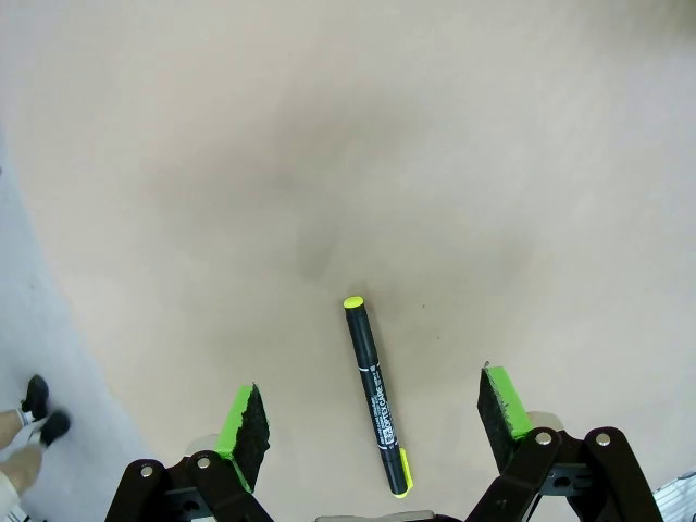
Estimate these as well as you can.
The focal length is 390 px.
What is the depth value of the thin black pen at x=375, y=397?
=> approx. 0.186 m
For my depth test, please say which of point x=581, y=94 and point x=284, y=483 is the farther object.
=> point x=284, y=483
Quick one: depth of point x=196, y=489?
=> approx. 0.087 m
